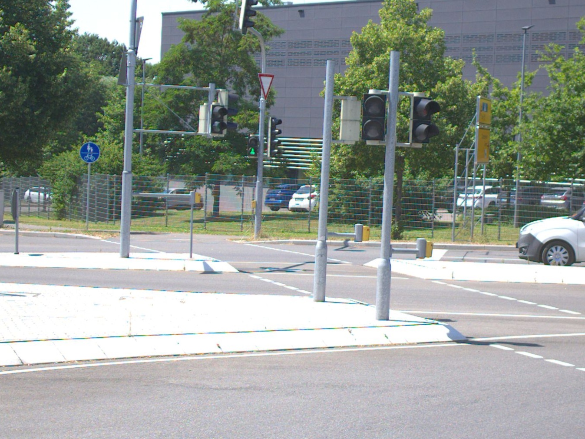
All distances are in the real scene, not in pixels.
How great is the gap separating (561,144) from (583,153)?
0.83m

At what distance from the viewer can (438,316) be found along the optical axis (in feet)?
66.7

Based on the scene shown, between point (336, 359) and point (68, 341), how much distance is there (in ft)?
8.90

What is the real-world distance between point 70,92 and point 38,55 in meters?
1.70

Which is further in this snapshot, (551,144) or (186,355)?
(551,144)

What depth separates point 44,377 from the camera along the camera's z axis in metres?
12.0

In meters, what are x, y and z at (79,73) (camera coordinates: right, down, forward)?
(-7.31, -4.97, 51.12)

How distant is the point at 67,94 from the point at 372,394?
1599 inches

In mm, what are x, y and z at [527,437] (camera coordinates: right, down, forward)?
(1578, 1459, 10020)

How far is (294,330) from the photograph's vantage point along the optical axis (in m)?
15.8

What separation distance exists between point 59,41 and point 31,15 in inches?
81.1

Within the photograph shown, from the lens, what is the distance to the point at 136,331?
14.7 metres

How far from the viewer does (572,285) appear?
26.7 metres

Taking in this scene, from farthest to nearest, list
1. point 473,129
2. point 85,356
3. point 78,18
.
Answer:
point 78,18 > point 473,129 > point 85,356

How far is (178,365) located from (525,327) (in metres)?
7.06

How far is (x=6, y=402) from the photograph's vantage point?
1069 centimetres

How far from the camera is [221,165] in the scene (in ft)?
205

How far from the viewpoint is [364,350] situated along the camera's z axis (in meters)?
15.6

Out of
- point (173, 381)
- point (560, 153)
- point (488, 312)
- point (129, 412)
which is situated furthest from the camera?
point (560, 153)

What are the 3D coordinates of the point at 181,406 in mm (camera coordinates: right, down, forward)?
(-803, 1345, 10788)

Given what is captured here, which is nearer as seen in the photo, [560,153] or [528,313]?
[528,313]

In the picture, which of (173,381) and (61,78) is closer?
(173,381)

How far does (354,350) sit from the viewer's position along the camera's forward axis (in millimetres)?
15608
